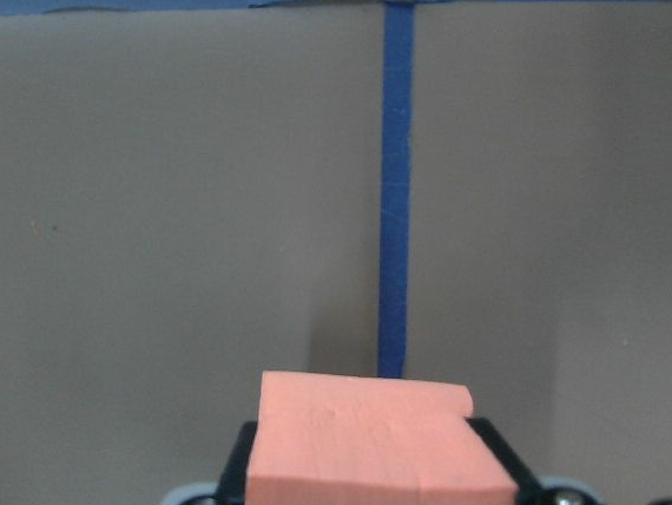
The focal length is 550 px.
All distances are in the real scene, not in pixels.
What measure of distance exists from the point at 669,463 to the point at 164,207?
20.5 centimetres

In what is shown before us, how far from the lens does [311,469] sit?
0.12m

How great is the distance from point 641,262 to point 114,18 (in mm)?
203

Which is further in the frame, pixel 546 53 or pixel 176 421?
pixel 176 421

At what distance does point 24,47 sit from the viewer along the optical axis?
0.632ft

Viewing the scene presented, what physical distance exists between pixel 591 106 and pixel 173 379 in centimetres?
17.8

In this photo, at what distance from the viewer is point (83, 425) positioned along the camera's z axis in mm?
210

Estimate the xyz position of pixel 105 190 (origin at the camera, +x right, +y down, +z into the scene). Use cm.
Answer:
(-8.4, -2.3, 19.8)

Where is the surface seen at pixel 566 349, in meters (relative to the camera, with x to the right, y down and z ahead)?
(0.082, 0.035, 0.198)

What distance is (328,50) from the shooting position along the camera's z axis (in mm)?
189

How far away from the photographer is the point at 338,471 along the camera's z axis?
11.7 cm

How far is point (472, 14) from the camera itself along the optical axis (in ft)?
0.61

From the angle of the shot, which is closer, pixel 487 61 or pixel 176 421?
pixel 487 61

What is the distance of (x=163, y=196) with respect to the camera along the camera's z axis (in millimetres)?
197

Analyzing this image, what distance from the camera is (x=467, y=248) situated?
0.640 feet

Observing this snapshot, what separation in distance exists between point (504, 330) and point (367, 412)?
74 mm

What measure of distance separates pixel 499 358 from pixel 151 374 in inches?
5.07

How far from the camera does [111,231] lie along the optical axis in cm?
20.0

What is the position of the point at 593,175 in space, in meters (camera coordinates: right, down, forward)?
(0.089, -0.027, 0.190)

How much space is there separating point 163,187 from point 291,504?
127mm
